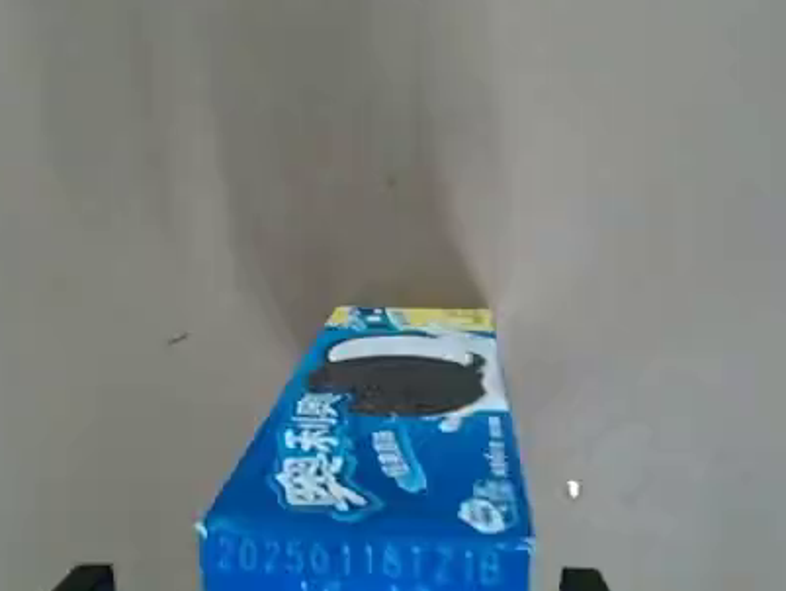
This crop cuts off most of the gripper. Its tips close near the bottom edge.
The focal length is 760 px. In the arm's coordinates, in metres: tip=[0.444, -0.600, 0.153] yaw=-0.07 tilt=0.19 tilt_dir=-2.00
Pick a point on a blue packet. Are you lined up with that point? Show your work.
Blue packet: pixel (368, 527)
Where the gripper would land: (342, 579)
Error right in the picture ≈ 0.008 m
Error up in the picture ≈ 0.027 m
Picture right, in the arm's axes = (cos(yaw), sin(yaw)) = (cos(-0.07), sin(-0.07)) = (0.998, -0.070)
Picture up, in the arm's axes = (-sin(yaw), cos(yaw)) = (0.070, 0.998)
Move = error right × picture right + error up × picture up = 0.008 × (0.998, -0.070) + 0.027 × (0.070, 0.998) = (0.010, 0.026) m
Goal = tip + move = (0.444, -0.600) + (0.010, 0.026) = (0.454, -0.574) m
Length of the move = √(0.010² + 0.026²) = 0.028 m
Lined up (within 0.02 m)? 0.028 ≥ 0.02, so no
